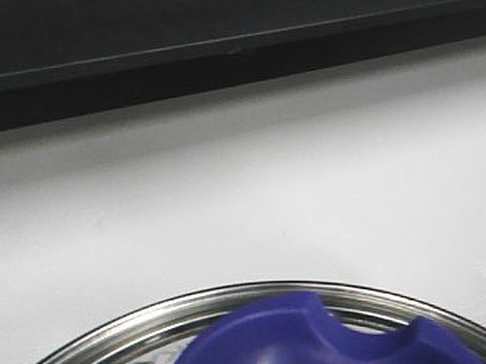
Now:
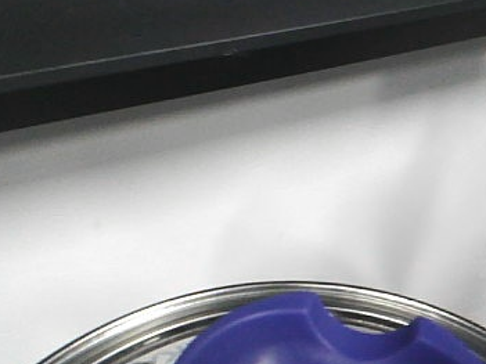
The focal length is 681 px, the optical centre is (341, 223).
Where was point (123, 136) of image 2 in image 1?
[124, 135]
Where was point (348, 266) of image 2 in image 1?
[349, 266]
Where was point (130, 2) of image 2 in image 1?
[131, 0]
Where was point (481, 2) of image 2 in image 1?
[484, 0]
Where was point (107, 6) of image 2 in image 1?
[108, 4]
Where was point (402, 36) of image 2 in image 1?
[404, 35]
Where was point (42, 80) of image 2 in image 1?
[42, 79]
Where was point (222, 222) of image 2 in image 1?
[223, 221]
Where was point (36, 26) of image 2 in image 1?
[37, 25]
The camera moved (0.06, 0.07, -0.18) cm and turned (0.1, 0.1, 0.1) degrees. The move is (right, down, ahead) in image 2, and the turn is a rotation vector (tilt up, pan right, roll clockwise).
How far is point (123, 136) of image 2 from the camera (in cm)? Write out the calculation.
Same point in image 1: (124, 135)
Lens distortion: small
Without the rotation = (124, 135) rotated by (-0.1, -0.1, -0.1) degrees = (123, 137)
Shift in y = 137 − 136 = 1 px, too small to triangulate
Depth by eye ≈ 35.4 cm
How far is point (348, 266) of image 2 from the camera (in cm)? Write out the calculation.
Same point in image 1: (349, 266)
Lens distortion: small
Without the rotation = (349, 266) rotated by (-0.1, -0.1, -0.1) degrees = (348, 267)
Shift in y = 267 − 266 = 1 px, too small to triangulate
Depth by eye ≈ 45.8 cm
